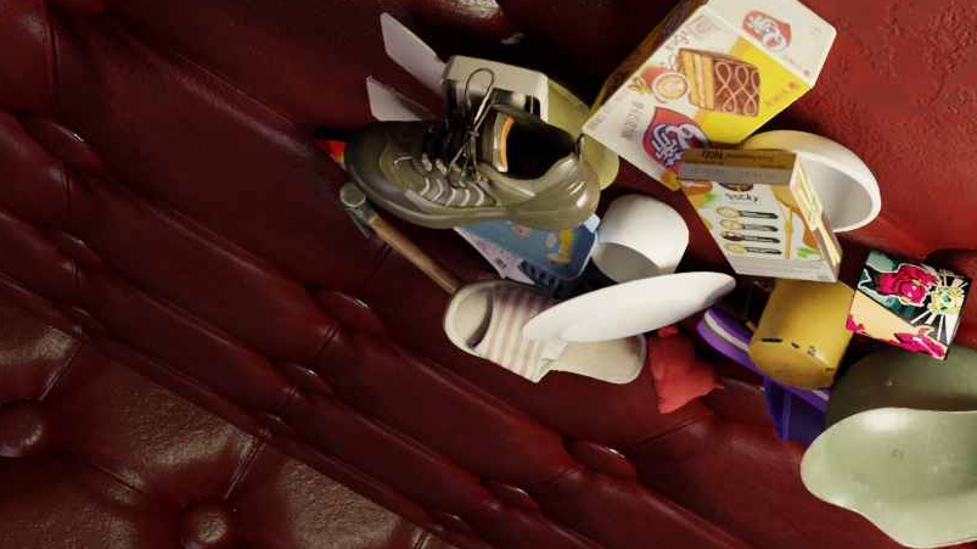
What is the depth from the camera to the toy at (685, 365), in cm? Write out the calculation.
Edge pixels: (658, 329), (693, 400)
True size parallel to the image plane ≈ 9.9 cm
Size in the image = sqrt((693 - 658)^2 + (400 - 329)^2) = 79 px
Focal length ≈ 1120 px
Distance = focal length * true size / size in the image = 1120 * 9.9 / 79 = 140.4 cm
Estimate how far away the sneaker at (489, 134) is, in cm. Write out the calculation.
Edge pixels: (344, 166), (602, 173)
True size parallel to the image plane ≈ 22.8 cm
Size in the image = sqrt((602 - 344)^2 + (173 - 166)^2) = 258 px
Distance = focal length * true size / size in the image = 1120 * 22.8 / 258 = 99.0 cm
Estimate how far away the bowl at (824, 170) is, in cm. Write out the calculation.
Edge pixels: (763, 132), (868, 224)
True size parallel to the image plane ≈ 12.4 cm
Size in the image = sqrt((868 - 763)^2 + (224 - 132)^2) = 140 px
Distance = focal length * true size / size in the image = 1120 * 12.4 / 140 = 99.2 cm
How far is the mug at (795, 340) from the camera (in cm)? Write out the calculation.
Edge pixels: (801, 280), (801, 389)
True size parallel to the image plane ≈ 11.5 cm
Size in the image = 389 - 280 = 109 px
Distance = focal length * true size / size in the image = 1120 * 11.5 / 109 = 118.2 cm
